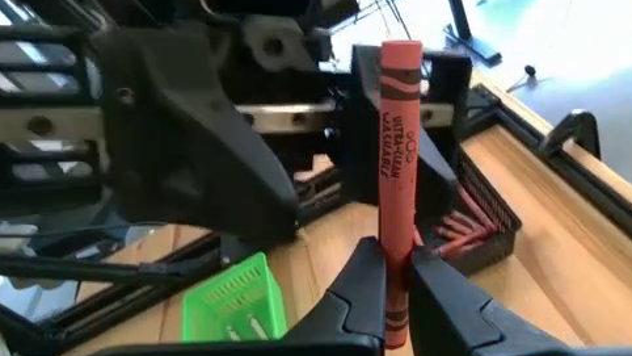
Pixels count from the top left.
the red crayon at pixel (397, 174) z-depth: 9.2 centimetres
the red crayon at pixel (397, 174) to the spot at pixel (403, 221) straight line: 1.1 centimetres
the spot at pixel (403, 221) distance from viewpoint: 9.5 centimetres
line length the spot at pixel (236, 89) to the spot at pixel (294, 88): 2.2 centimetres
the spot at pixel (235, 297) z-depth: 53.4 centimetres
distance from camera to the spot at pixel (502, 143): 53.4 centimetres
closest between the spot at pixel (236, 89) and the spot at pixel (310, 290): the spot at pixel (236, 89)
